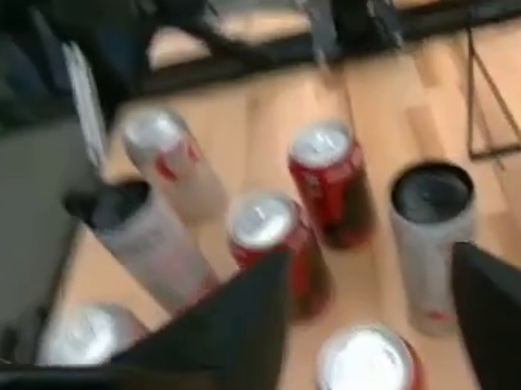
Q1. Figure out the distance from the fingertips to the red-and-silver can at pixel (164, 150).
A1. The red-and-silver can at pixel (164, 150) is 41.3 centimetres away.

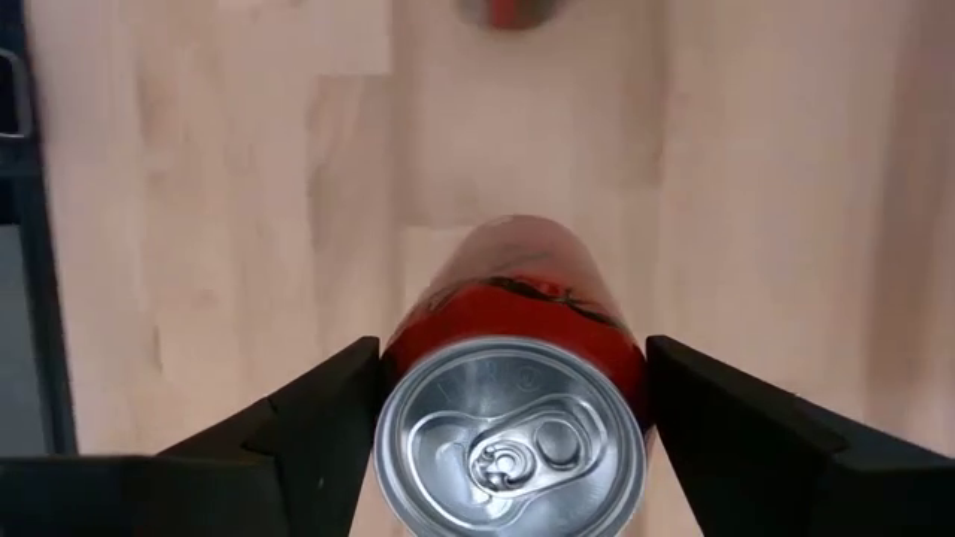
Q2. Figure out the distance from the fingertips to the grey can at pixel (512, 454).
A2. The grey can at pixel (512, 454) is 2.4 centimetres away.

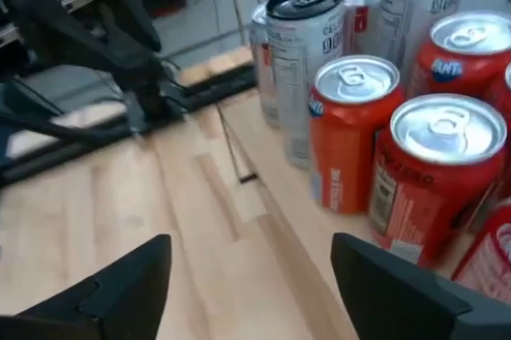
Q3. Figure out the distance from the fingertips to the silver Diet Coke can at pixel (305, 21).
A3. The silver Diet Coke can at pixel (305, 21) is 18.9 centimetres away.

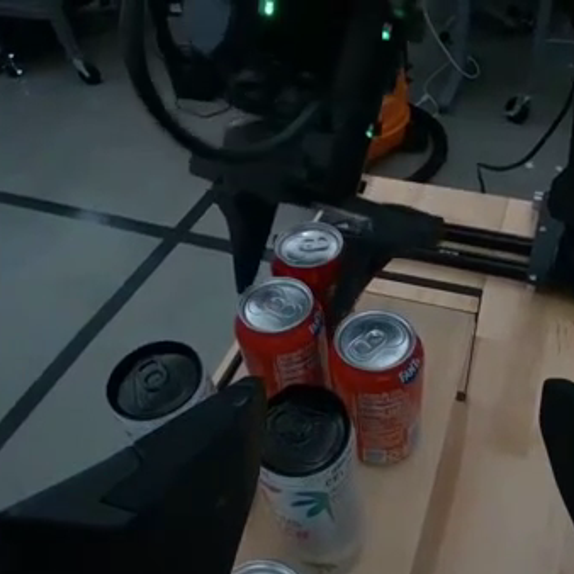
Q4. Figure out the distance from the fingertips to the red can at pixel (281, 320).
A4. The red can at pixel (281, 320) is 25.7 centimetres away.

